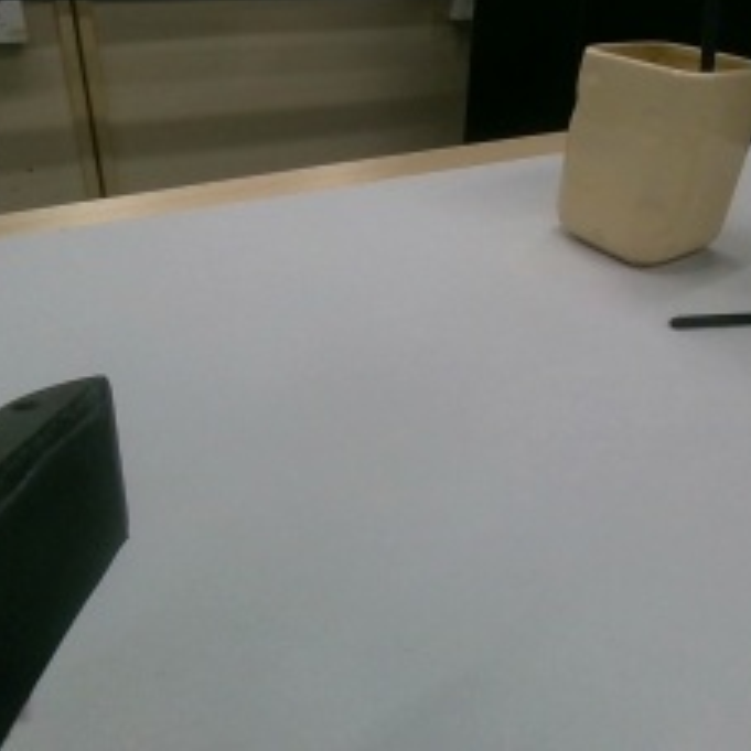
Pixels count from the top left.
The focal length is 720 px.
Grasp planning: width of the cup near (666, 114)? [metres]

0.097

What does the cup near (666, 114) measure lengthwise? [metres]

0.139

